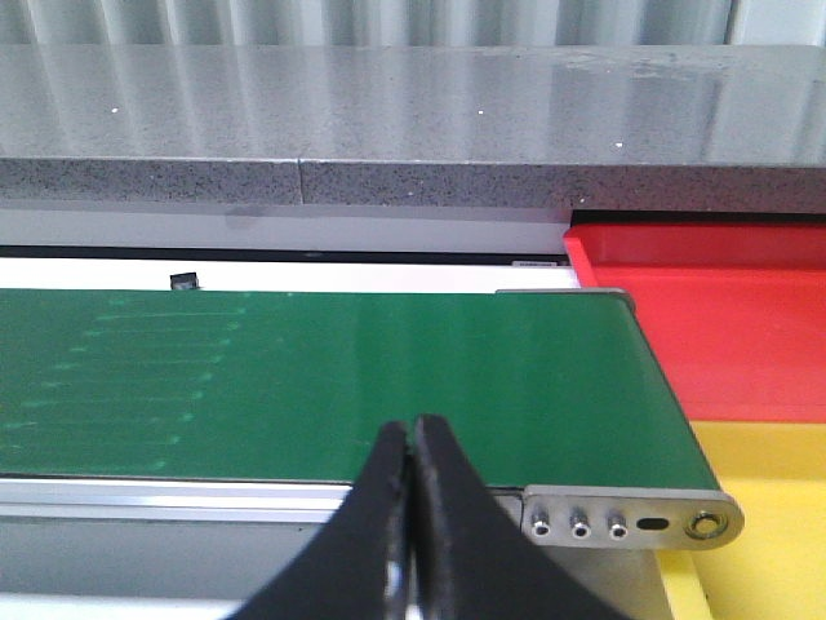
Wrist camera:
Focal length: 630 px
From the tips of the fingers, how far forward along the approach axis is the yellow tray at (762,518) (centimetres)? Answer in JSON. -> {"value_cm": 15.6}
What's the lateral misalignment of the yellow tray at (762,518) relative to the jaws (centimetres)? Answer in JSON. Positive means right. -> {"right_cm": 16.6}
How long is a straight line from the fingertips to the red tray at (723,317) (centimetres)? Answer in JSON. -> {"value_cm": 42.7}
